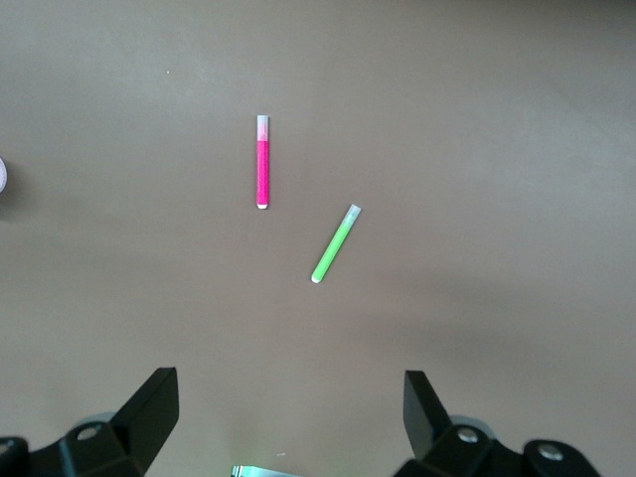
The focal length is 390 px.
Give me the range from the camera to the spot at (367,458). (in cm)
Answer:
The camera is 66.4 centimetres from the spot at (367,458).
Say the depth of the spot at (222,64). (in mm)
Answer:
Depth: 540 millimetres.
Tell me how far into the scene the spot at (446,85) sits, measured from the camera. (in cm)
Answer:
53.9 centimetres, roughly.
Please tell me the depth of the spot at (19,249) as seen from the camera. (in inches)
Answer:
It's about 23.7 inches away.
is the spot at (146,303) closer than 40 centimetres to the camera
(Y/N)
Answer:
N
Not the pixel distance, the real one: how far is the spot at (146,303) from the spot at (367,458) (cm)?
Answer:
Around 45.8 centimetres, point to point.
